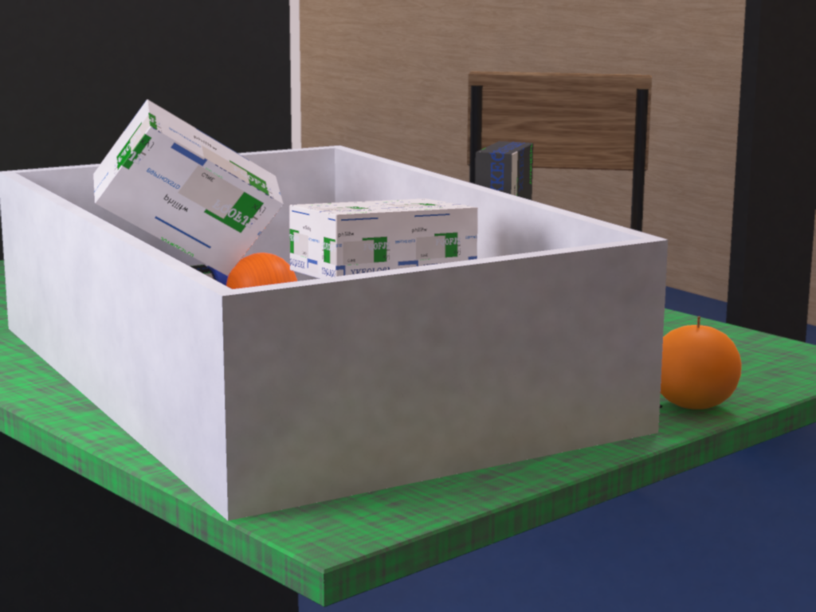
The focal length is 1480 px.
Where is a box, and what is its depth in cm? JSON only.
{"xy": [379, 236], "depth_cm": 127.9}
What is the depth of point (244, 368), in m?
1.065
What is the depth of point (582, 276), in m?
1.199
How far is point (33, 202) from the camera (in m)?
1.442
